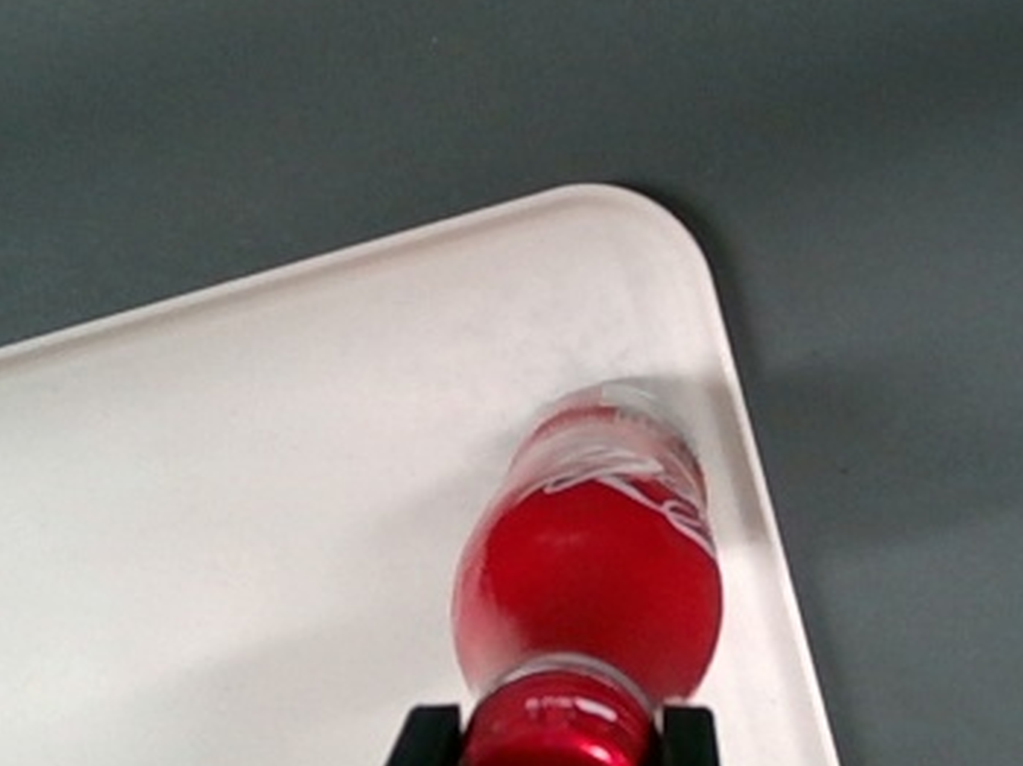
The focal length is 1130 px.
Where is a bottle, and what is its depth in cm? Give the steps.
Location: (586, 589)
Opposite edges: (457, 650), (711, 650)
Size in pixels = 711 − 457 = 254 px
True size ≈ 4.5 cm
Distance from the camera = focal length × true size ÷ size in pixels = 1130 × 4.5 ÷ 254 = 20.0 cm
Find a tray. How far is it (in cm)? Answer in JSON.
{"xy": [39, 609], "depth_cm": 33.1}
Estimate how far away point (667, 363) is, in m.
0.314
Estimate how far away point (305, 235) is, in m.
0.313
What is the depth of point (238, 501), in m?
0.324
